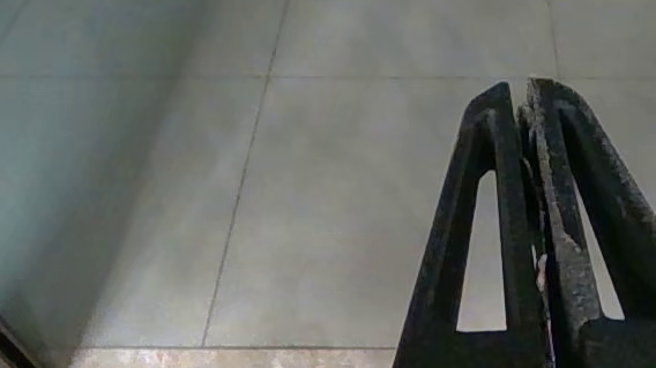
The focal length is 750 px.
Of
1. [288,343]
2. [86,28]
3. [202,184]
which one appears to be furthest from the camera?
[86,28]

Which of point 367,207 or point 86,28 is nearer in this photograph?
point 367,207

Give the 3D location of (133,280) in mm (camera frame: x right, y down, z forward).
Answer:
(-298, 150, 1262)

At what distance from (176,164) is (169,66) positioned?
0.830 feet

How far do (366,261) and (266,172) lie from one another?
261 millimetres

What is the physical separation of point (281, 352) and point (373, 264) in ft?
0.639

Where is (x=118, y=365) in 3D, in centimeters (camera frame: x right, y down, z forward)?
(-29.8, 26.2, 118.3)

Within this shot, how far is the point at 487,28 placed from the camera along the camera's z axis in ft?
4.951

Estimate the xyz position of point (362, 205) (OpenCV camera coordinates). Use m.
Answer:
(0.062, 0.036, 1.286)

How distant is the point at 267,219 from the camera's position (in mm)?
1296

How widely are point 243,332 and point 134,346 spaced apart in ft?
0.523

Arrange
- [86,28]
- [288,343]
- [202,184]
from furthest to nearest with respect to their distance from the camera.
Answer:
1. [86,28]
2. [202,184]
3. [288,343]

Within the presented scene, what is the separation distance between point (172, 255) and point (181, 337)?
14.8 cm

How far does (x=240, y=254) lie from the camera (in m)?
1.263

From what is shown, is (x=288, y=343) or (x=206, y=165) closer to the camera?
(x=288, y=343)

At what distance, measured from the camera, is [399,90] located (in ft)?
4.705

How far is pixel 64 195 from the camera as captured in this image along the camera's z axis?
54.33 inches

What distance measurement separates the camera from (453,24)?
152.6cm

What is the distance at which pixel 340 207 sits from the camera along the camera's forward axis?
1292mm

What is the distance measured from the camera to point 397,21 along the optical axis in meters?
1.550

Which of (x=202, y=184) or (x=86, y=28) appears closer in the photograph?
(x=202, y=184)

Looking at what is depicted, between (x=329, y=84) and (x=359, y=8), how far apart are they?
0.740ft

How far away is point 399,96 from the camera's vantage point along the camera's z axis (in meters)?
1.426
